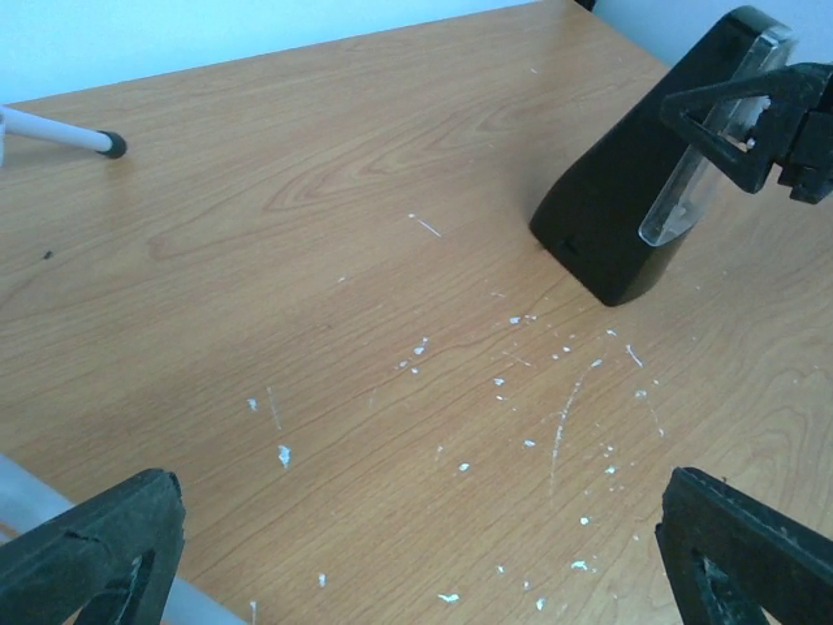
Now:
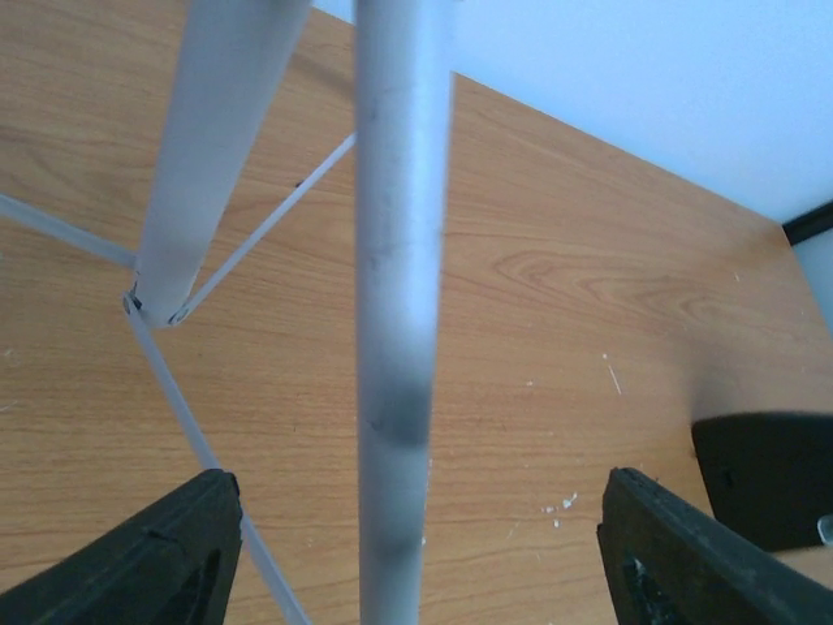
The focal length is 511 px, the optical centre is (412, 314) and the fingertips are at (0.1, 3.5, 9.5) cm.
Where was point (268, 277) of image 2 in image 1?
[53, 340]
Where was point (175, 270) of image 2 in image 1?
out of view
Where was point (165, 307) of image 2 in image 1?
out of view
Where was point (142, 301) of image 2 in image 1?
out of view
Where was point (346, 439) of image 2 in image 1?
[182, 417]
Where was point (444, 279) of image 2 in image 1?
[220, 247]
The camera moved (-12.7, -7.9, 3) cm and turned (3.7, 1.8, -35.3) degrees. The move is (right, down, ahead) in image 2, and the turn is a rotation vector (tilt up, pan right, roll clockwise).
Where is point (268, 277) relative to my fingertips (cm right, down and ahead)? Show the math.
In image 1: (53, 340)
Lens distortion: small
Without the rotation = (53, 340) rotated by (-3.7, -1.8, 35.3) degrees = (75, 152)
Parallax in x = 75 - 268 = -193 px
Pixels from centre = 75 - 412 = -337 px
Depth = (focal length * move right - pixels from centre * move ahead) / parallax = (511 * (-12.7) - (-337) * 3) / (-193) = (-6489.7 - (-1011)) / (-193) = -5478.7 / (-193) = 28.4 cm
Right of the camera = (x - centre x) * depth / focal length = (268 - 412) * 28.4 / 511 = -8.0 cm
Down from the camera = (y - centre y) * depth / focal length = (277 - 314) * 28.4 / 511 = -2.1 cm
Offset = (right, down, depth) - fingertips = (-8.0, -2.1, 28.4) - (0.1, 3.5, 9.5) = (-8.1, -5.6, 18.9) cm
Between the fingers? no
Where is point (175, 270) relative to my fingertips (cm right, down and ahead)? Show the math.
In image 1: out of view, so can't triangulate
Depth ~ 15.6 cm
Right of the camera = (x - centre x) * depth / focal length = (175 - 412) * 15.6 / 511 = -7.2 cm
Down from the camera = (y - centre y) * depth / focal length = (270 - 314) * 15.6 / 511 = -1.3 cm
Offset = (right, down, depth) - fingertips = (-7.2, -1.3, 15.6) - (0.1, 3.5, 9.5) = (-7.3, -4.8, 6.1) cm
Between the fingers? no
